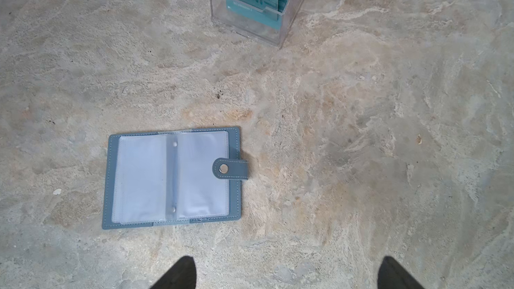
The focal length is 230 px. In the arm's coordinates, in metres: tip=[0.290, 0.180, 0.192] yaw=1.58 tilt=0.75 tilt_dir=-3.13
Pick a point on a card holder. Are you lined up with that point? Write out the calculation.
Card holder: pixel (237, 197)
Spot straight below the gripper: (279, 231)
Gap right in the image ~ -0.049 m
Gap up in the image ~ 0.035 m
Image right, in the arm's axes = (cos(yaw), sin(yaw)) = (cos(1.58), sin(1.58)) = (-0.009, 1.000)
Image up, in the arm's axes = (-sin(yaw), cos(yaw)) = (-1.000, -0.009)
Move = gap right * image right + gap up * image up = -0.049 * (-0.009, 1.000) + 0.035 * (-1.000, -0.009) = (-0.035, -0.049) m
Goal = tip + move = (0.290, 0.180) + (-0.035, -0.049) = (0.255, 0.131) m
Length of the move = sqrt((-0.035)**2 + (-0.049)**2) = 0.060 m
Lined up (within 0.02 m)? 0.060 >= 0.02, so no
